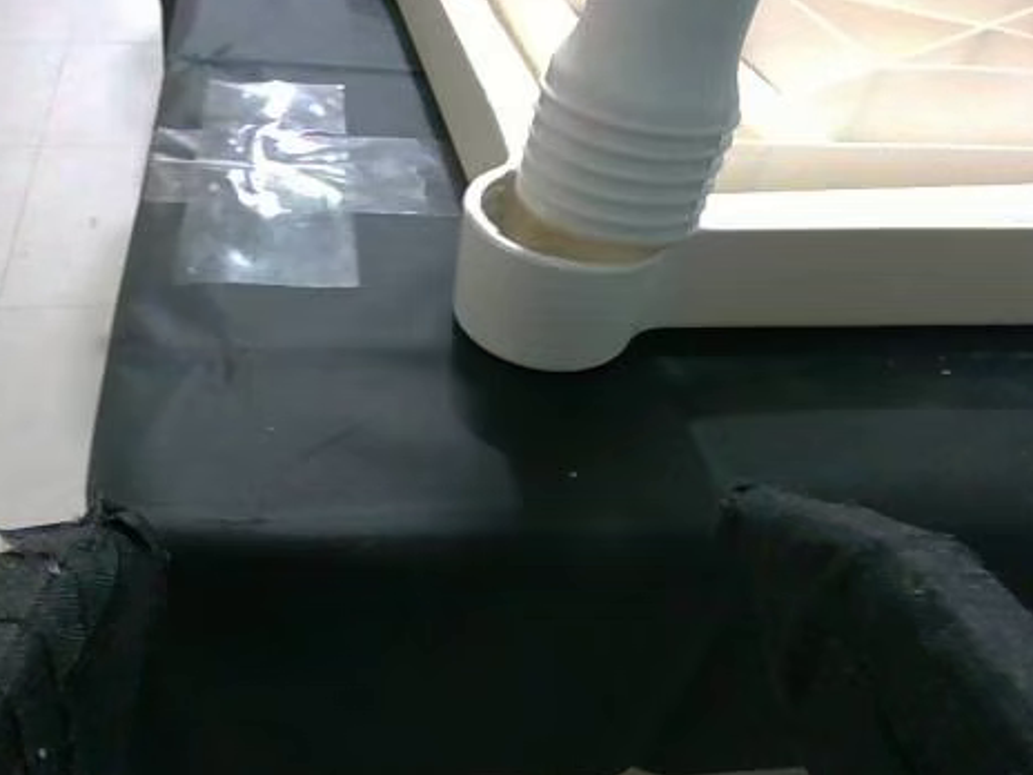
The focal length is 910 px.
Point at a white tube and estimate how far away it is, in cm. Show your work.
Position in the image: (635, 116)
Endpoints: (567, 43), (738, 93)
Span in pixels = sqrt((738 - 567)^2 + (93 - 43)^2) = 178 px
Physical span ≈ 3.7 cm
Distance = focal length * physical span / span in pixels = 910 * 3.7 / 178 = 18.9 cm
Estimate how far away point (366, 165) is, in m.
0.33
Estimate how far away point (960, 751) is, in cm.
6.6
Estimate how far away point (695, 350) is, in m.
0.26
